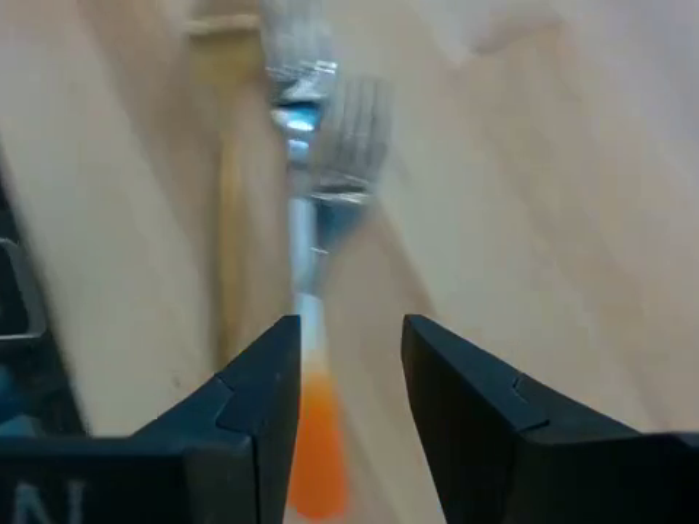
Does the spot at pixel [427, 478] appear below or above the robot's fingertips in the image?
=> below
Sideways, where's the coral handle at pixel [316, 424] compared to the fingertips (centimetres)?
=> 1.1 centimetres to the left
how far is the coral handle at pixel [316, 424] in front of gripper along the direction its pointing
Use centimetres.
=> ~3.5 centimetres
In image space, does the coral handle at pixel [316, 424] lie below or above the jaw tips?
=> below
